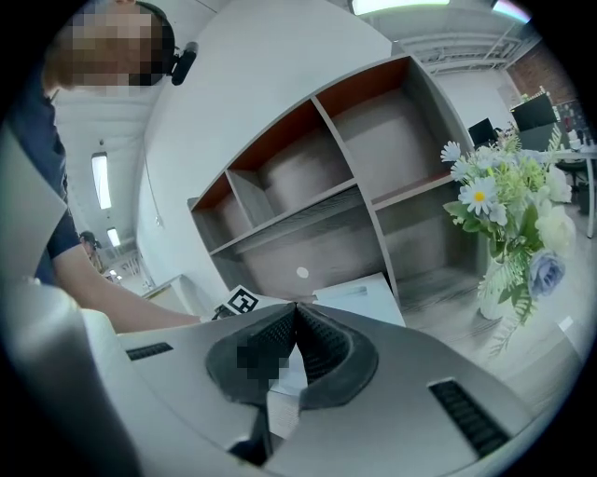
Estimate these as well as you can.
Is the surface at x=284, y=241 in excess of 90 cm from the lens?
[1] Yes [2] No
2
Can you tell if the surface at x=374, y=235 is more than 20 cm away from the camera?
[1] No [2] Yes
2
What's the distance from my viewpoint to the surface at x=256, y=304?
[1] 62 cm [2] 13 cm [3] 136 cm [4] 28 cm
4
How far is the surface at x=311, y=156 from me, looking through this camera?
[1] 60 cm [2] 40 cm
2
how far away is the surface at x=422, y=285 from the camera in this shot
[1] 9 cm [2] 17 cm [3] 58 cm [4] 32 cm
4
Which one is less deep in the scene, the surface at x=272, y=242 or the surface at x=238, y=255?
[1] the surface at x=272, y=242 [2] the surface at x=238, y=255
1
